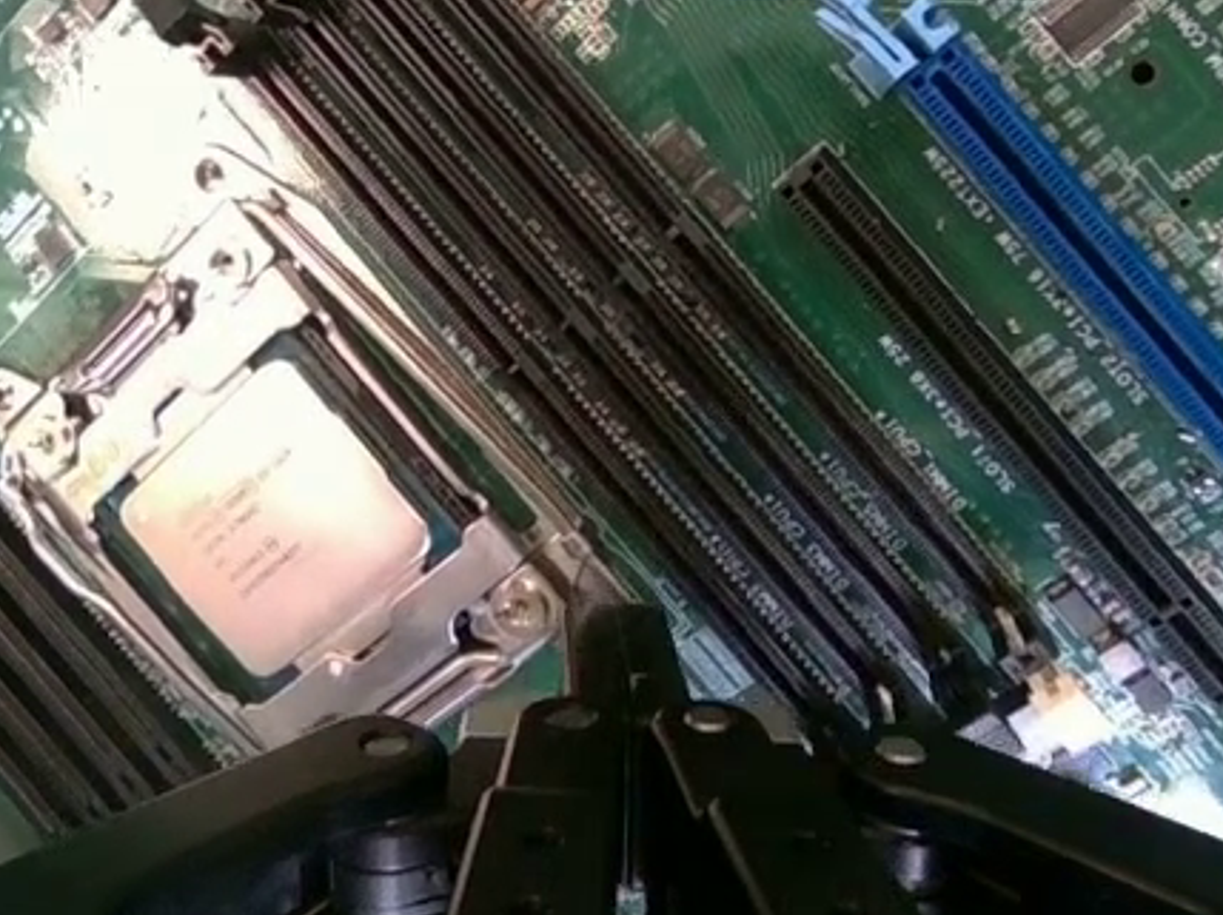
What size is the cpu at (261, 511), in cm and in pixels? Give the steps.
Real size: about 3.8 cm
Opposite edges: (190, 435), (358, 614)
Size in the image = sqrt((358 - 190)^2 + (614 - 435)^2) = 245 px
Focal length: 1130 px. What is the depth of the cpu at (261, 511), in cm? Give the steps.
Depth = focal length * real size / size in the image = 1130 * 3.8 / 245 = 17.5 cm
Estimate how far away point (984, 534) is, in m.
0.157
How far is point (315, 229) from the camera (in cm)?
17.1
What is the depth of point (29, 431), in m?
0.186
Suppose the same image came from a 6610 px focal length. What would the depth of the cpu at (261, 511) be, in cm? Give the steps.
Depth = focal length * real size / size in the image = 6610 * 3.8 / 245 = 102.5 cm
